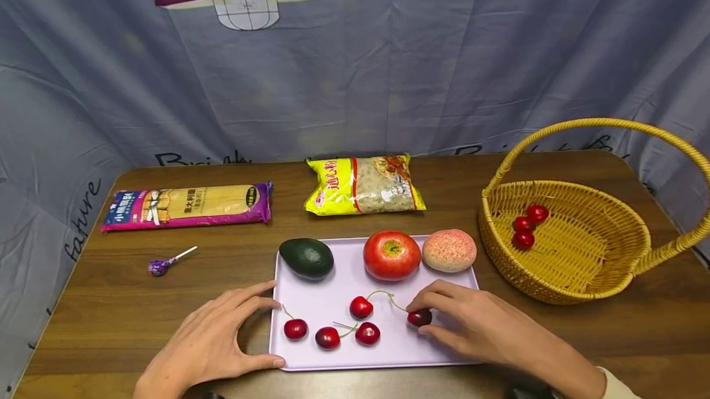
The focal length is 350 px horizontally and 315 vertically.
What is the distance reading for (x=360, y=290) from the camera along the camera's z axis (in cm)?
53.1

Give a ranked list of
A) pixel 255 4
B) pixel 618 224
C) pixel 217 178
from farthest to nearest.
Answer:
pixel 217 178, pixel 618 224, pixel 255 4

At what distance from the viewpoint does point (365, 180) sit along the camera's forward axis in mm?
624

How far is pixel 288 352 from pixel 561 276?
0.42 metres

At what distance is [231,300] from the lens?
1.496ft

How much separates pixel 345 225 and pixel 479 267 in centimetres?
23.1

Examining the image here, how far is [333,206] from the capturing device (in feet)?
1.96

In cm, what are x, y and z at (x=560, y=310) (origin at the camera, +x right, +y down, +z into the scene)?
(29.9, 18.1, 51.5)

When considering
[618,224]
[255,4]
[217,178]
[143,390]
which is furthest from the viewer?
[217,178]

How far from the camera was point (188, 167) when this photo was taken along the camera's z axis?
0.70 meters

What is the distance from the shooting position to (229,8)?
1.453ft

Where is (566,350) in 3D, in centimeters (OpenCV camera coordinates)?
(21.9, 17.3, 36.3)

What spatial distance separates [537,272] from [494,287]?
8.0 centimetres

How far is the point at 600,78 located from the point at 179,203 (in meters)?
0.75

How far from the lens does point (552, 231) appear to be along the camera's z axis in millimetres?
588

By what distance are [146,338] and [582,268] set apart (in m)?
0.66

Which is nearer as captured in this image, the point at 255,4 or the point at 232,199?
the point at 255,4

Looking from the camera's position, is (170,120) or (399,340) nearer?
(399,340)

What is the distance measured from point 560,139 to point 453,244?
1.267ft

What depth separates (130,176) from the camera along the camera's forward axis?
0.69 m

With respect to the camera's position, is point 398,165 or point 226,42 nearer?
point 226,42

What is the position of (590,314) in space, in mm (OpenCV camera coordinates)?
(343, 187, 516)

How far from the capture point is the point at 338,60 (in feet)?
1.71
